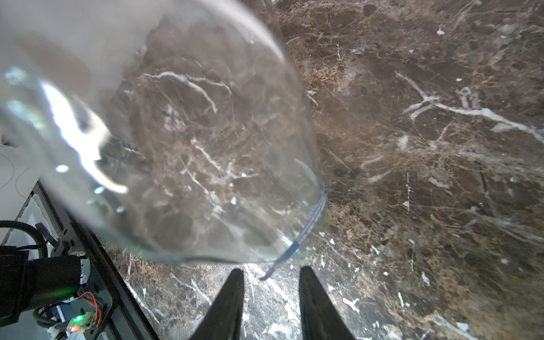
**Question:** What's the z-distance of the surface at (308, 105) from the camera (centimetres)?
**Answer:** The camera sees the surface at (308, 105) at a depth of 24.2 centimetres.

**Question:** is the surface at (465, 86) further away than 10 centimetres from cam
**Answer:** Yes

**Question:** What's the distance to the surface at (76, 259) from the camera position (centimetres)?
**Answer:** The camera is separated from the surface at (76, 259) by 30.7 centimetres.

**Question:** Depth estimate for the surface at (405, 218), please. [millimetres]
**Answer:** The estimated depth of the surface at (405, 218) from the camera is 180 millimetres.

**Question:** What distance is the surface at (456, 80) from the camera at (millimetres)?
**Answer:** The surface at (456, 80) appears at a camera distance of 190 millimetres.

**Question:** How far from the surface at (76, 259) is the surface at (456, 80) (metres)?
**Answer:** The distance from the surface at (456, 80) to the surface at (76, 259) is 0.557 metres.

